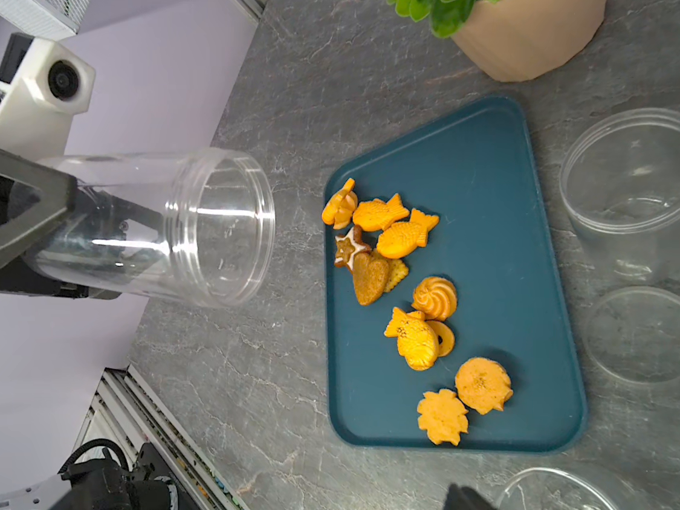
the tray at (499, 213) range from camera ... 41.1 centimeters.
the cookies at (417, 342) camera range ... 38.2 centimeters.
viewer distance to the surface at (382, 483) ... 38.5 centimeters.
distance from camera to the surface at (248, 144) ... 66.9 centimeters.
